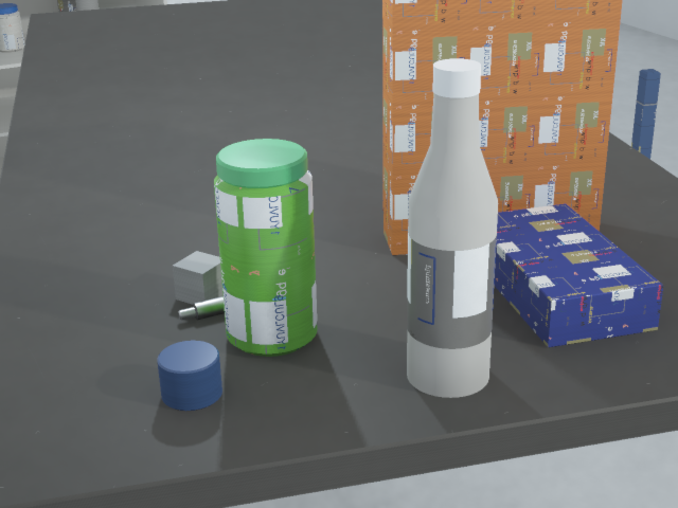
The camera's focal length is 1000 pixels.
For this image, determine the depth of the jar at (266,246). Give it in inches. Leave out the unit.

28.2

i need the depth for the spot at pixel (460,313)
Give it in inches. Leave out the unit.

26.7

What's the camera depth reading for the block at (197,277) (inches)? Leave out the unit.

32.4

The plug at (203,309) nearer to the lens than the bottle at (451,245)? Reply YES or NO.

NO

